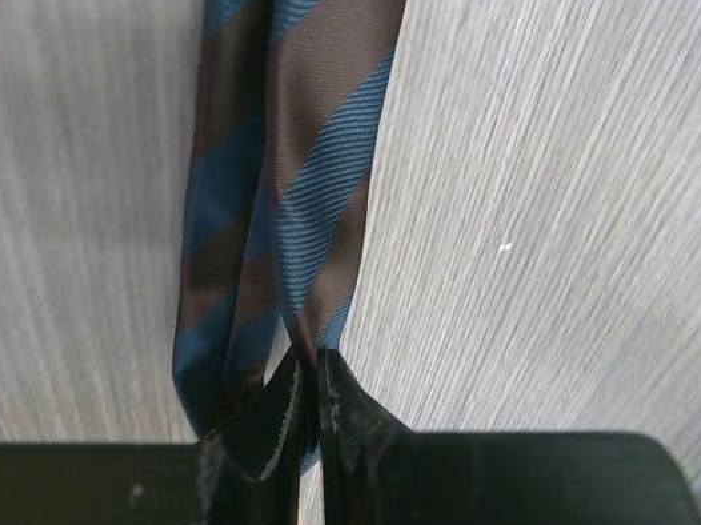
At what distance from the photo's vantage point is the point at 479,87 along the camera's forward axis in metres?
0.148

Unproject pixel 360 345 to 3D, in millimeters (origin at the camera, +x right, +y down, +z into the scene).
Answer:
(4, 32, 200)

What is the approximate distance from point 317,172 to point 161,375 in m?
0.108

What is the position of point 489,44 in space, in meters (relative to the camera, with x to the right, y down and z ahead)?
(0.037, -0.057, 0.142)

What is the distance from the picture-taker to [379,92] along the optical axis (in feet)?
0.433

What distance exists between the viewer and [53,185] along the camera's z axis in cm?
14.4

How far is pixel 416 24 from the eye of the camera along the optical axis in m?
0.136

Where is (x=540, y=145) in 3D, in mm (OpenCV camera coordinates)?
(57, -35, 161)

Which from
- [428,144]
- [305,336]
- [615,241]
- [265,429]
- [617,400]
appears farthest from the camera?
[617,400]

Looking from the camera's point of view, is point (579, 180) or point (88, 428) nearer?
point (579, 180)

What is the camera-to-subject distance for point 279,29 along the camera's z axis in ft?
0.386

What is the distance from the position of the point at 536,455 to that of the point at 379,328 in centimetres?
16.2

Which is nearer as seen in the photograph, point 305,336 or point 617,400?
point 305,336

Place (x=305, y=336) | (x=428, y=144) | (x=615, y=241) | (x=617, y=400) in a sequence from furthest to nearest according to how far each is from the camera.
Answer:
(x=617, y=400)
(x=615, y=241)
(x=428, y=144)
(x=305, y=336)

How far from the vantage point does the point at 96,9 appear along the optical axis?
12.1cm

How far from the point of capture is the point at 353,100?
0.129 metres

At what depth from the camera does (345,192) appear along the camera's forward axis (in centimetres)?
14.1

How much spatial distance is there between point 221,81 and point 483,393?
6.65 inches

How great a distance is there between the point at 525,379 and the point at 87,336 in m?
0.176

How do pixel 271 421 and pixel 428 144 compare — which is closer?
pixel 271 421

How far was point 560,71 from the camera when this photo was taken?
149mm

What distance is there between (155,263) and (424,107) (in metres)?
0.094

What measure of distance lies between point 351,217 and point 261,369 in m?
0.060
